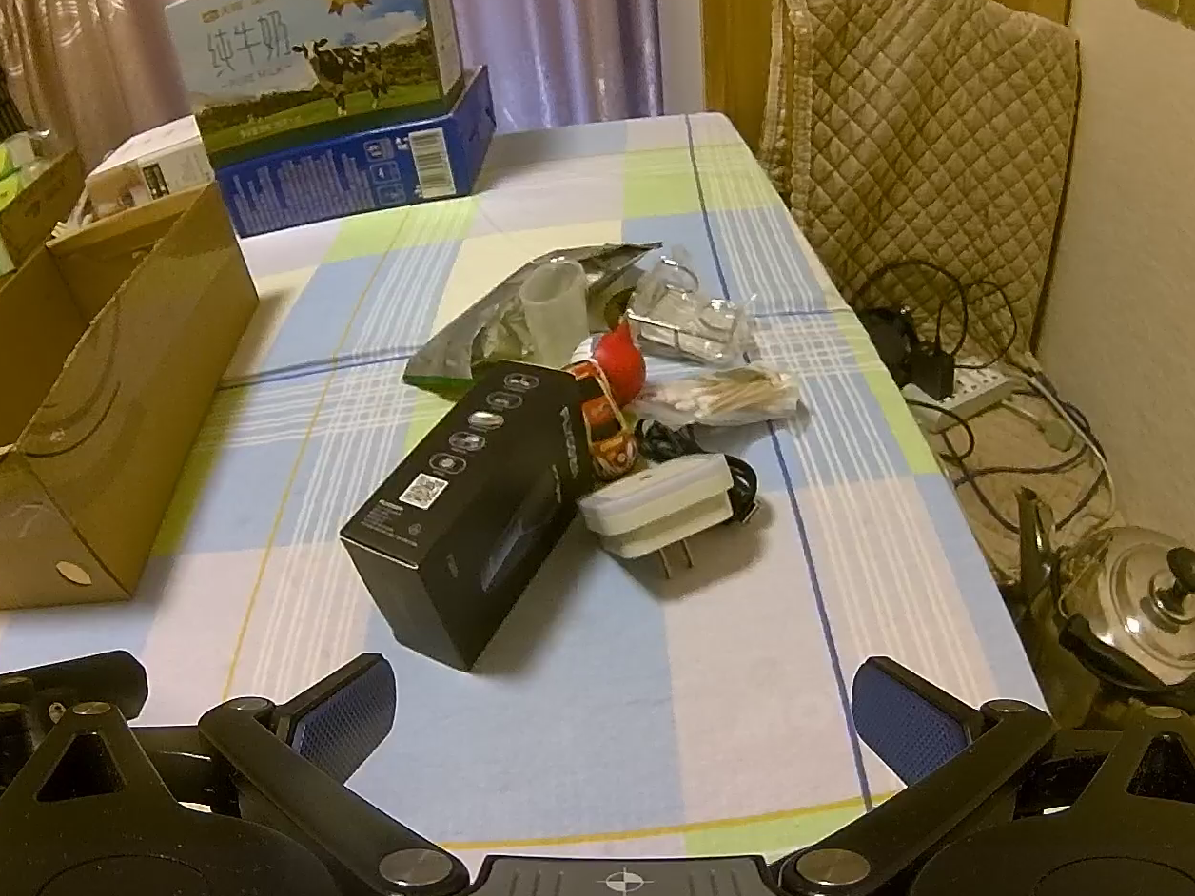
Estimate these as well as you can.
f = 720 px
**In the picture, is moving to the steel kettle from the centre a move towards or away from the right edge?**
towards

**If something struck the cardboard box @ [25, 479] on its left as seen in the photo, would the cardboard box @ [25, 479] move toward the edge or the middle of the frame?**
the middle

